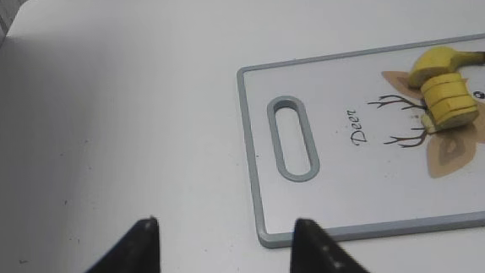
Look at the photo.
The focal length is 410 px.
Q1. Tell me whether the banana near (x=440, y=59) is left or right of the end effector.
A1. Right

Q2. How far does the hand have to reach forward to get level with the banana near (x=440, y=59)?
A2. ~32.0 centimetres

